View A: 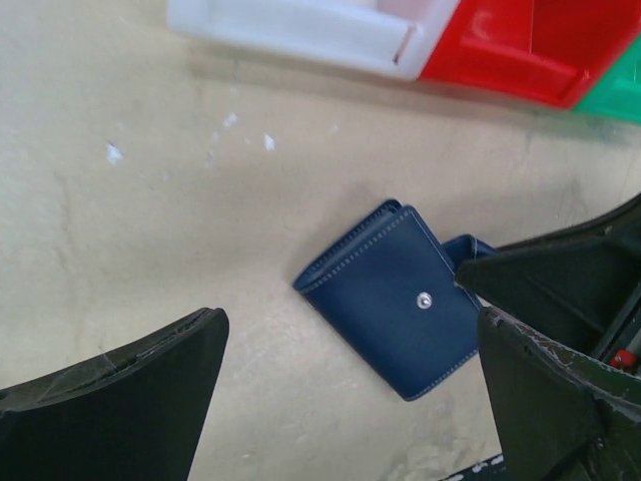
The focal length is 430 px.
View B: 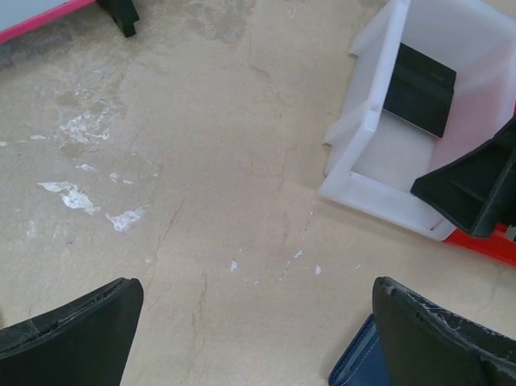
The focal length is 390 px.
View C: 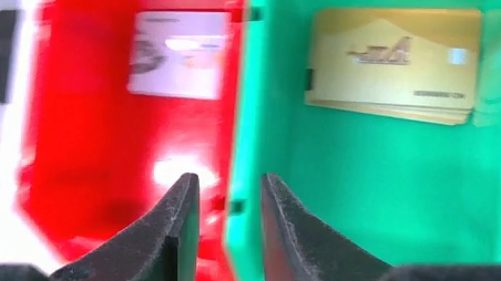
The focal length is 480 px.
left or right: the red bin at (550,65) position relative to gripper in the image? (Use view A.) Right
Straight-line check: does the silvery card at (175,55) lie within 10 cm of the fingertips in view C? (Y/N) N
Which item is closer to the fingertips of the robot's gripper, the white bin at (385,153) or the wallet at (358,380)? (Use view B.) The wallet
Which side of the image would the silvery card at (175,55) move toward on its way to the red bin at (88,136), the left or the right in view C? Left
